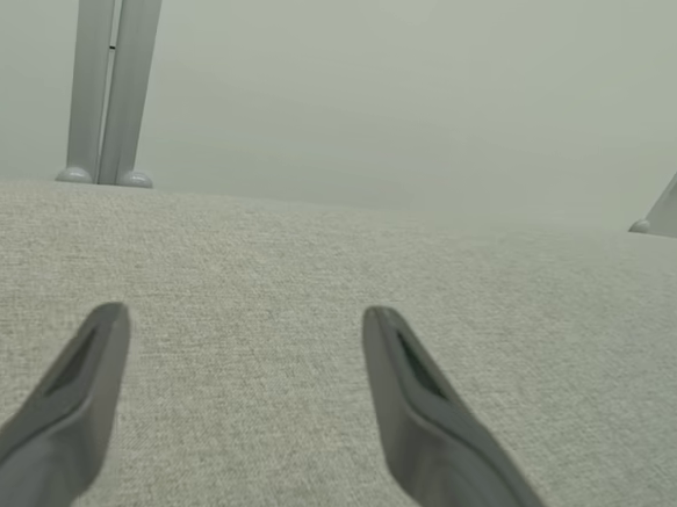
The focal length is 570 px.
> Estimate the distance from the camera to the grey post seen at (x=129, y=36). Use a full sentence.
Looking through the camera, the grey post seen at (x=129, y=36) is about 54.3 cm away.
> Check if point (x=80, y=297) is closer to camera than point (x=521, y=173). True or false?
true
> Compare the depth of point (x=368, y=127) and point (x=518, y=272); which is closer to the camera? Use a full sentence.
Between point (x=368, y=127) and point (x=518, y=272), the lens is nearest to point (x=518, y=272).
